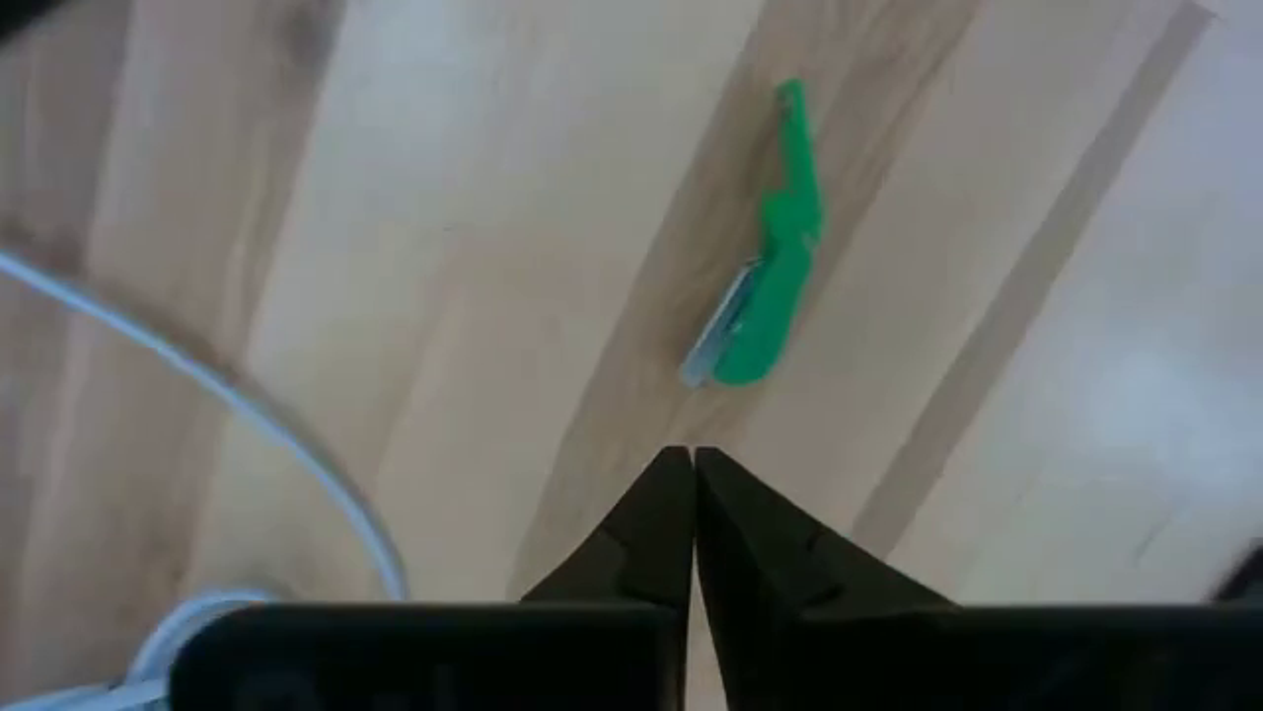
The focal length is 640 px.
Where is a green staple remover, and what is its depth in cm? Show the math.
Position in the image: (735, 354)
Opposite edges: (724, 383), (809, 136)
Apparent size = sqrt((809 - 724)**2 + (383 - 136)**2) = 261 px
True size ~ 6.5 cm
Distance = focal length * true size / apparent size = 640 * 6.5 / 261 = 15.9 cm
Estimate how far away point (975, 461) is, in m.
0.19
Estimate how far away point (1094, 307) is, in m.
0.17
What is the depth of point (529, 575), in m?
0.19
